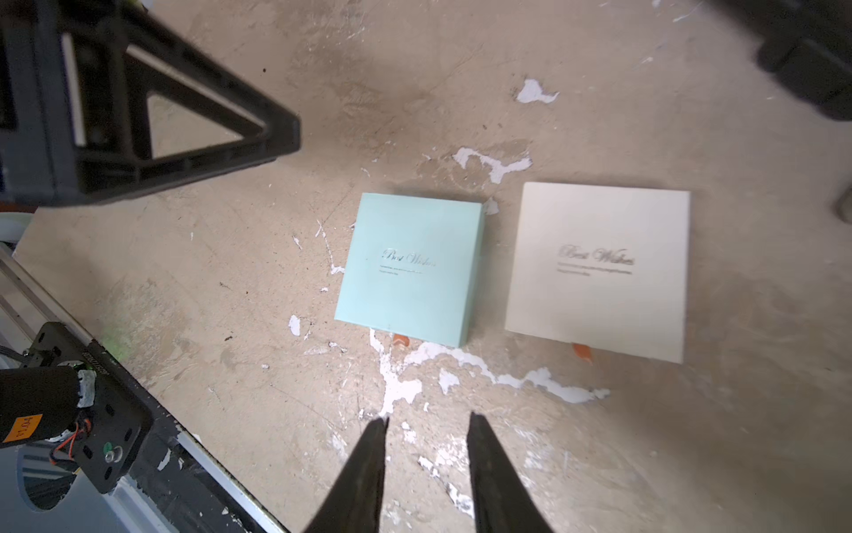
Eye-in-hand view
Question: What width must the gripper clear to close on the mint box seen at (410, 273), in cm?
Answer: 9.6 cm or so.

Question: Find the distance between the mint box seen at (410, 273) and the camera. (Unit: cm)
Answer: The mint box seen at (410, 273) sits about 20.8 cm away.

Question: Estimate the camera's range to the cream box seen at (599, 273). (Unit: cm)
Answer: Roughly 17.6 cm.

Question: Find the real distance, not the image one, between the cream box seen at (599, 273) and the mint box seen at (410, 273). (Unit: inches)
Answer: approx 4.6 in

